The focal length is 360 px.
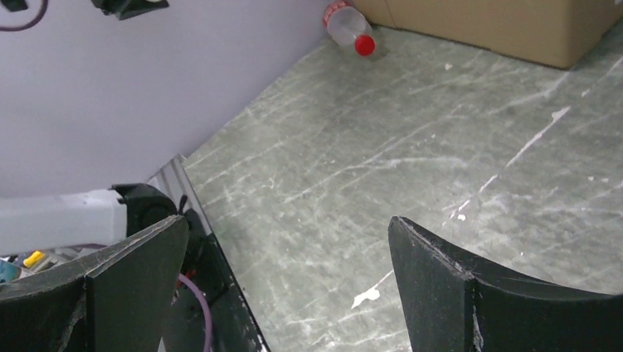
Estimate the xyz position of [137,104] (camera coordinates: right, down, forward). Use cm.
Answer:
(-33.8, -13.8, 68.7)

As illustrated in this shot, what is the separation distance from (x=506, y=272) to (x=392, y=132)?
437 mm

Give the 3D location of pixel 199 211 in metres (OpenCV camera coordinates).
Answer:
(-0.195, 0.062, 0.619)

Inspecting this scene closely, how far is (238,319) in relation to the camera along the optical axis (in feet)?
1.460

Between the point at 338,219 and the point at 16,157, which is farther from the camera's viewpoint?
the point at 16,157

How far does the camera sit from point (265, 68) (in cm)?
77.3

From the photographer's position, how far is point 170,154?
76.8cm

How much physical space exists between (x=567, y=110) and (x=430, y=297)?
1.337 ft

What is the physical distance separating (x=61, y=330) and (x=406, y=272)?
100 millimetres

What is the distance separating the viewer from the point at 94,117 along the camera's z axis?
66.1 centimetres

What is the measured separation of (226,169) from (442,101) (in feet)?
1.260

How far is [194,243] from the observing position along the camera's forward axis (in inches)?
21.00

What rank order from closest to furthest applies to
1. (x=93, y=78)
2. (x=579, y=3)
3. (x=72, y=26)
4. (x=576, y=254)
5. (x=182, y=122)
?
(x=576, y=254) → (x=579, y=3) → (x=72, y=26) → (x=93, y=78) → (x=182, y=122)

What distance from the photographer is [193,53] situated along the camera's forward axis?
69.1 centimetres

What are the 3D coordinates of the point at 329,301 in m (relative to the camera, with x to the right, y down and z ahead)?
(0.020, 0.140, 0.402)

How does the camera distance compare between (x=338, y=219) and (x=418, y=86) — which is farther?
(x=418, y=86)

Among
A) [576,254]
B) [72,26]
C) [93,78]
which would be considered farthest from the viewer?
[93,78]

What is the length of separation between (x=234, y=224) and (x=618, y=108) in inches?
19.51

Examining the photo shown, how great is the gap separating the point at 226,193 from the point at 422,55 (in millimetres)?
395

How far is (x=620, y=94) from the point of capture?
15.23 inches

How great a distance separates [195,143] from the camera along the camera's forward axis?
781 millimetres

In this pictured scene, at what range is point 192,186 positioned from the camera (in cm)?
67.8

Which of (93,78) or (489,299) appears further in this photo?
(93,78)
